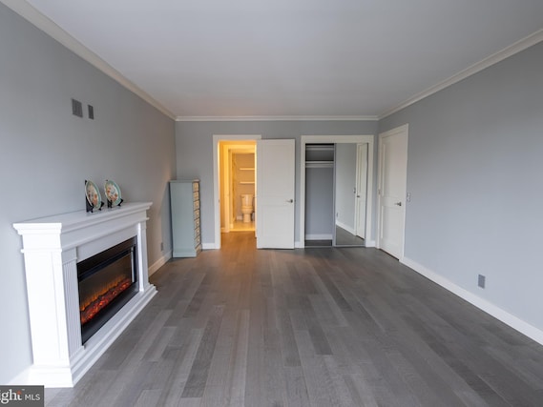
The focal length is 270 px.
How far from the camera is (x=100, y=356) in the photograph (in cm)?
213

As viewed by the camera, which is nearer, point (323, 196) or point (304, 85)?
point (304, 85)

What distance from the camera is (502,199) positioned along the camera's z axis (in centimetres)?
247

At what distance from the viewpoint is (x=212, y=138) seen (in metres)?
5.11

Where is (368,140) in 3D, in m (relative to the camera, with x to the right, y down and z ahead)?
(1.86, -1.20, 5.09)

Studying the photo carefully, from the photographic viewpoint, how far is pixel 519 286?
7.60ft

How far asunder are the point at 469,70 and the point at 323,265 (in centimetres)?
305

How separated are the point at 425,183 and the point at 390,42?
210cm

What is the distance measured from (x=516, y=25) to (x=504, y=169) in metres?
1.18

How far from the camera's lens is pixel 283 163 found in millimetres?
5049

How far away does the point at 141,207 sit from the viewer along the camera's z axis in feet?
9.53

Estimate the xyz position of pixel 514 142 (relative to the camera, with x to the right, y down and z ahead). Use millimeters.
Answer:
(2185, -548, 2347)

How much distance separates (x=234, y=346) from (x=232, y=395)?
0.50 meters

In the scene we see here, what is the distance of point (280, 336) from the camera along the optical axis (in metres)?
2.32

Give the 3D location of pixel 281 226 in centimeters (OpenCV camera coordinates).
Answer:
(19, 44, 520)

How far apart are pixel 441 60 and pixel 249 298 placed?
3.18m

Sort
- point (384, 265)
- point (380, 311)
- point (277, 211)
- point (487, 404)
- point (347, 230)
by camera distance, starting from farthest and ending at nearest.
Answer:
point (347, 230) → point (277, 211) → point (384, 265) → point (380, 311) → point (487, 404)

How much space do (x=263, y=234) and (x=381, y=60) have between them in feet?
11.4

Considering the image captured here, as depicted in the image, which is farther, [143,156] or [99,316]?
[143,156]

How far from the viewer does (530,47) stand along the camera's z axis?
86.1 inches

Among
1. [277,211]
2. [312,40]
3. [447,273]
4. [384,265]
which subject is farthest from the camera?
[277,211]

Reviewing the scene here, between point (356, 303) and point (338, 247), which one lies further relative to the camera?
point (338, 247)

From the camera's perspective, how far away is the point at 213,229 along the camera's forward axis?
207 inches
